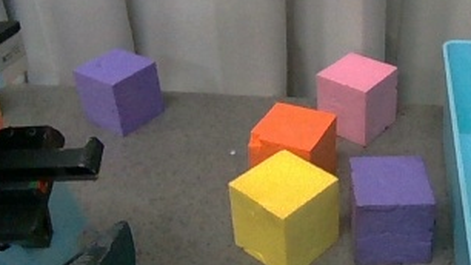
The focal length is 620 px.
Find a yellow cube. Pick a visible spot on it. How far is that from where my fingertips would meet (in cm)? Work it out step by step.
Where the fingertips would meet: pixel (372, 239), depth ≈ 10.0 cm
Yellow cube: pixel (283, 201), depth ≈ 43.9 cm
Forward = object depth - fingertip depth = 43.9 - 10.0 = 33.9 cm
Right of the fingertips ≈ -3.6 cm
Down from the fingertips ≈ 4.9 cm
Total distance = sqrt(forward^2 + right^2 + down^2) = sqrt(33.9^2 + (-3.6)^2 + 4.9^2) = 34.4 cm
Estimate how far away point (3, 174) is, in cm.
28.9
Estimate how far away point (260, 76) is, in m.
0.683
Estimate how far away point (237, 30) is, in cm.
65.3
